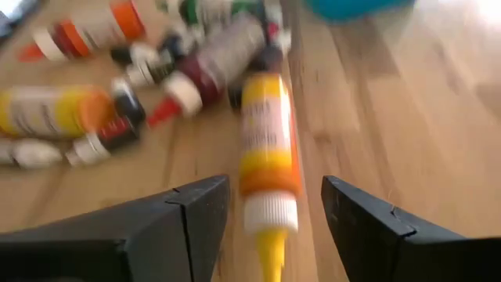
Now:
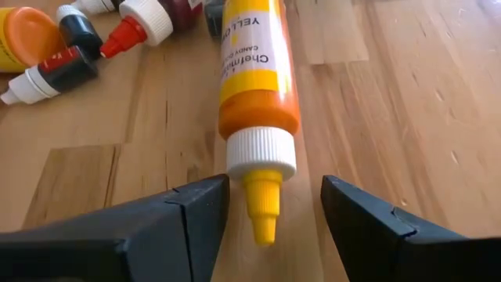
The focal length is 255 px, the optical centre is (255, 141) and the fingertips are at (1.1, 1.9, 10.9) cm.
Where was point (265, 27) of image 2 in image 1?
[276, 111]
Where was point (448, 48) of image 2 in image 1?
[426, 121]
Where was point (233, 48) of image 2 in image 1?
[251, 128]
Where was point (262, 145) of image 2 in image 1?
[272, 209]
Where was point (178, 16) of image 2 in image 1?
[207, 95]
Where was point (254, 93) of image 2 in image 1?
[268, 165]
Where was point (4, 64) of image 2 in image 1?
[70, 131]
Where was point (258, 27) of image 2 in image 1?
[270, 111]
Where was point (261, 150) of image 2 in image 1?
[270, 213]
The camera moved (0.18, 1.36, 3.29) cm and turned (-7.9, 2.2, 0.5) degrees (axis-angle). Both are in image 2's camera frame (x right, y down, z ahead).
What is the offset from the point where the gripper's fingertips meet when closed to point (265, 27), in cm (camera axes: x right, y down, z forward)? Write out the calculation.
Same point in image 1: (276, 111)
Lens distortion: small
With the camera's turn undone = (276, 111) rotated by (7.9, -2.2, -0.5) degrees = (266, 75)
Shift in y = 75 - 27 = 48 px
Pixels from centre = 75 - 141 = -66 px
Depth = (focal length * move down - pixels from centre * move ahead) / shift = (255 * 1.36 - (-66) * 3.29) / 48 = (346.8 - (-217.14)) / 48 = 563.94 / 48 = 11.7 cm
Right of the camera = (x - centre x) * depth / focal length = (265 - 255) * 11.7 / 255 = 0.5 cm
Down from the camera = (y - centre y) * depth / focal length = (27 - 141) * 11.7 / 255 = -5.2 cm
Offset = (right, down, depth) - fingertips = (0.5, -5.2, 11.7) - (1.1, 1.9, 10.9) = (-0.6, -7.1, 0.8) cm
Would the fingertips close on that exact spot? no
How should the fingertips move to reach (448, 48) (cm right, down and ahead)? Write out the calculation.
Same point in image 1: (426, 121)
Lens distortion: small
With the camera's turn undone = (426, 121) rotated by (7.9, -2.2, -0.5) degrees = (415, 84)
Shift in y = 84 - 48 = 36 px
Pixels from centre = 84 - 141 = -57 px
Depth = (focal length * move down - pixels from centre * move ahead) / shift = (255 * 1.36 - (-57) * 3.29) / 36 = (346.8 - (-187.53)) / 36 = 534.33 / 36 = 14.8 cm
Right of the camera = (x - centre x) * depth / focal length = (448 - 255) * 14.8 / 255 = 11.2 cm
Down from the camera = (y - centre y) * depth / focal length = (48 - 141) * 14.8 / 255 = -5.4 cm
Offset = (right, down, depth) - fingertips = (11.2, -5.4, 14.8) - (1.1, 1.9, 10.9) = (10.1, -7.3, 3.9) cm
Would the fingertips close on that exact spot? no
